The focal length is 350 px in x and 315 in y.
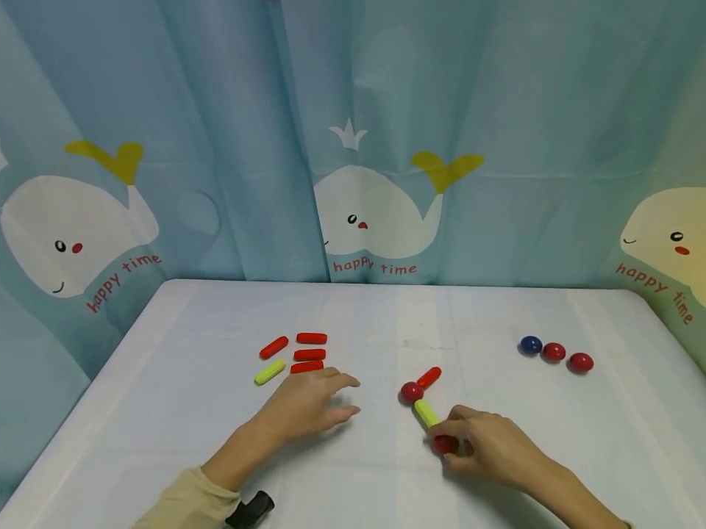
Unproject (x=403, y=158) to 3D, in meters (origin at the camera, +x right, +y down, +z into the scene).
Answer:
(0.075, -0.175, 0.516)

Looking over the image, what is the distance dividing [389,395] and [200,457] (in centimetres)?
27.7

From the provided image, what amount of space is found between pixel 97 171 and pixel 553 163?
72.2 centimetres

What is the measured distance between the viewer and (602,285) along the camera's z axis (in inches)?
29.32

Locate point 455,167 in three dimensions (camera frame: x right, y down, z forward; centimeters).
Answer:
(15.9, -16.8, 53.3)

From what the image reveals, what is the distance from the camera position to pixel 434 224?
0.628 m

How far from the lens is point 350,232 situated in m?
0.649

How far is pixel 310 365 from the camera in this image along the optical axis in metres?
0.582

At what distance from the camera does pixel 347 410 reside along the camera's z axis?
1.510 ft

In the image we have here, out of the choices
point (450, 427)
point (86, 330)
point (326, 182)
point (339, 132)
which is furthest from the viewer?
point (86, 330)

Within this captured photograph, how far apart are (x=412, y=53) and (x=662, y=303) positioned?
2.342 ft

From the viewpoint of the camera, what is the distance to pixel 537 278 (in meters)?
0.735

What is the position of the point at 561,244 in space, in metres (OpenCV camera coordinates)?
(0.401, -0.043, 0.649)

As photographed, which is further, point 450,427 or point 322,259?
point 322,259

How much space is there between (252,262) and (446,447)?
0.509 meters

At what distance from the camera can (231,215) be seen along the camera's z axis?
646mm

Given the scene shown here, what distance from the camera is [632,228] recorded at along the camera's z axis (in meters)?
0.641

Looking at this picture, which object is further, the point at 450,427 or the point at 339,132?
the point at 339,132

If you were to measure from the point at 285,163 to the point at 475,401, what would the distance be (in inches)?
19.93

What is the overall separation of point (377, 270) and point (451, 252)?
153 mm

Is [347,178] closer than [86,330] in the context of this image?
Yes

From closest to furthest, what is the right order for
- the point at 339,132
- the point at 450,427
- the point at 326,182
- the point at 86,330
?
the point at 450,427
the point at 339,132
the point at 326,182
the point at 86,330

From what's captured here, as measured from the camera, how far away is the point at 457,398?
0.529 metres
